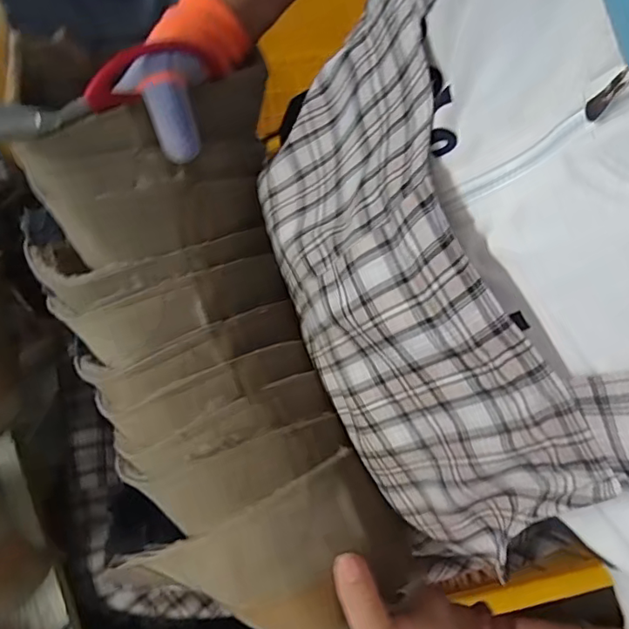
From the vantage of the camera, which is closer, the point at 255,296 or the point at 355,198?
the point at 355,198

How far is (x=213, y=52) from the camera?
14.63 inches

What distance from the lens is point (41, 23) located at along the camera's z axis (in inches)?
14.51

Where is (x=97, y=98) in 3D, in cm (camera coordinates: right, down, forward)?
(-13.4, -13.4, 33.4)

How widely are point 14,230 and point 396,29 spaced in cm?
94.2

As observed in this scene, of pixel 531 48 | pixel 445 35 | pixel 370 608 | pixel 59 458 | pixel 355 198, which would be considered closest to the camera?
pixel 531 48

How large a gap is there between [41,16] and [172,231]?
178 millimetres

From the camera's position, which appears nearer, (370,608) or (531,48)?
(531,48)

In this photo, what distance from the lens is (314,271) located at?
0.976 ft

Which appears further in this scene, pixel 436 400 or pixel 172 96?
pixel 172 96

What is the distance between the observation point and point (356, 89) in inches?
11.07

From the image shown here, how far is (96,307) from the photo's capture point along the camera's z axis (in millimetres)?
341

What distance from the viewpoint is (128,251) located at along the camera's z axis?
1.140ft

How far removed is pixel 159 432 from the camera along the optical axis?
326 millimetres

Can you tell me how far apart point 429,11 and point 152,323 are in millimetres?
234

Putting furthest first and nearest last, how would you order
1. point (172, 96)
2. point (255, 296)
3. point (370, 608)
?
point (255, 296) > point (172, 96) > point (370, 608)

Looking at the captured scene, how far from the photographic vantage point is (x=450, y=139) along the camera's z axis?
8.83 inches

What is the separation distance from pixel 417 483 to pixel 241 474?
0.102 meters

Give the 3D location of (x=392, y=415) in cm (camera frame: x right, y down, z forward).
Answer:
(4.2, 5.5, 28.7)

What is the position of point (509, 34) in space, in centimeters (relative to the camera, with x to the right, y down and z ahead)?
(7.3, -10.5, 20.3)

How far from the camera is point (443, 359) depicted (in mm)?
240

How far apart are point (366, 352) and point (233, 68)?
24.0 centimetres

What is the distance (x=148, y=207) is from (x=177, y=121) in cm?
5.7
